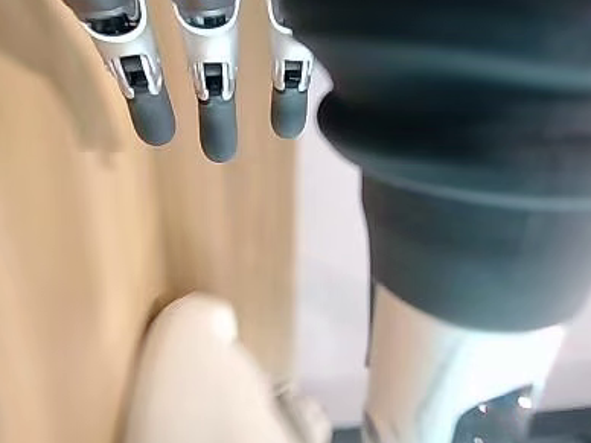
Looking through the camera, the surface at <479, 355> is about 6.6 cm away.
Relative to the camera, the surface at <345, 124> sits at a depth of 6.5 cm.
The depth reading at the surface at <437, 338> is 7.0 cm.
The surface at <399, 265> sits 7.3 cm from the camera.
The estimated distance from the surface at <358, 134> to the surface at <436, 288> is 2.4 cm.
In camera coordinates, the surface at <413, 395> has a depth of 8.4 cm.
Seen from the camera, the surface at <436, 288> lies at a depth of 6.6 cm.
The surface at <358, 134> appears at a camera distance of 6.3 cm.
